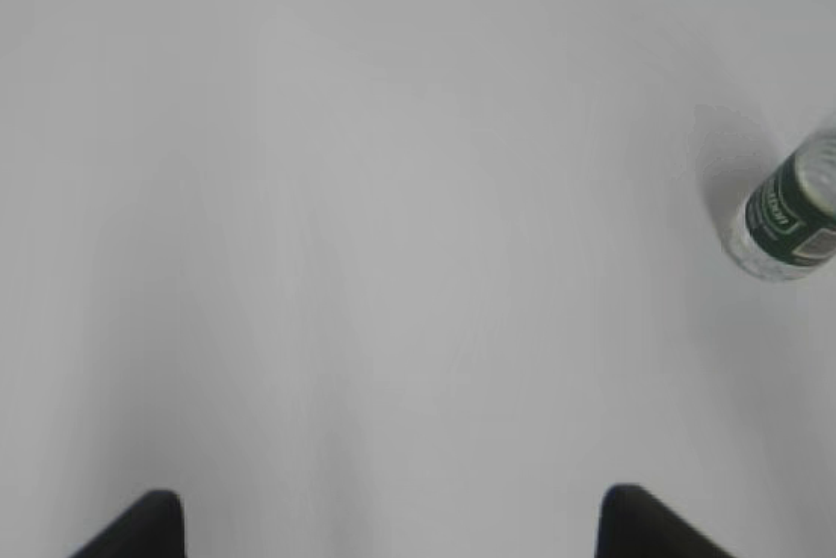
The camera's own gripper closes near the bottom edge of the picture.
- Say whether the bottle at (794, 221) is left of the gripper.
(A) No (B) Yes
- (A)
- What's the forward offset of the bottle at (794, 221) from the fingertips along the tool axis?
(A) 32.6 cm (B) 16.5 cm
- (A)
